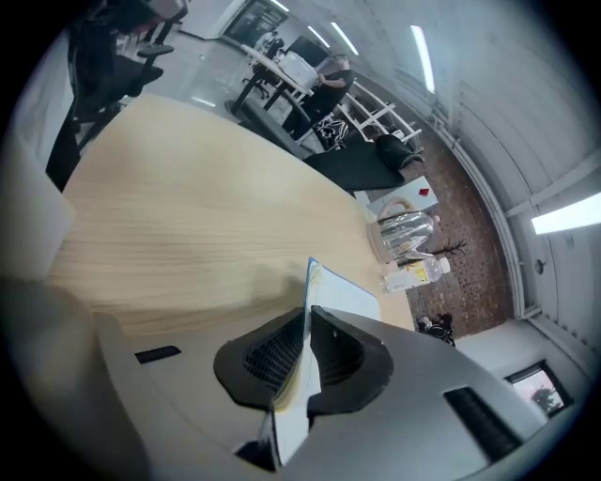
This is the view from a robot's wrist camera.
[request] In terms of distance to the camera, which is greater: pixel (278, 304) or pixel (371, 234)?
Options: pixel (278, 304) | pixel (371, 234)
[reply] pixel (371, 234)
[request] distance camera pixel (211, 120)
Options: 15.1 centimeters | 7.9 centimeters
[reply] 15.1 centimeters
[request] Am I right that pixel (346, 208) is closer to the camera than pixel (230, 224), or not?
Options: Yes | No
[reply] No
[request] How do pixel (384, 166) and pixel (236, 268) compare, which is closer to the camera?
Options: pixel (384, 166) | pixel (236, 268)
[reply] pixel (236, 268)
